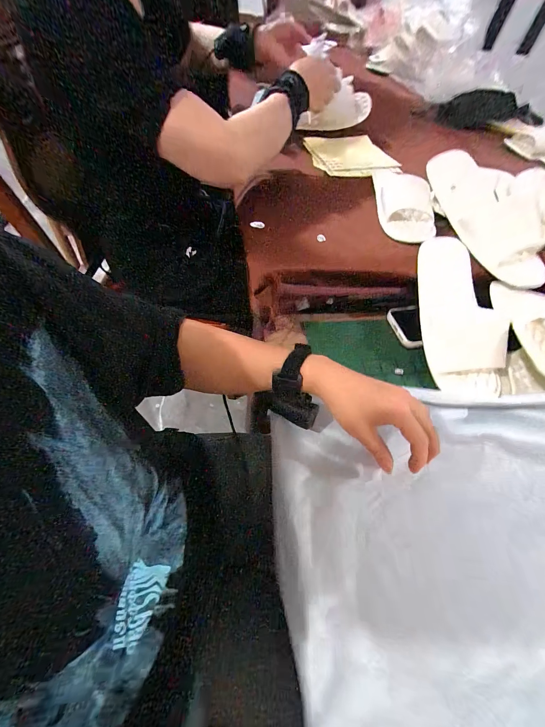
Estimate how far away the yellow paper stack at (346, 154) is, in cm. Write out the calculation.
Endpoints: (312, 164), (397, 162)
Actual size ≈ 18.8 cm
Size in pixels = sqrt((397 - 312)^2 + (164 - 162)^2) = 85 px
Focal length ≈ 290 px
Depth = focal length * actual size / size in pixels = 290 * 18.8 / 85 = 64.1 cm
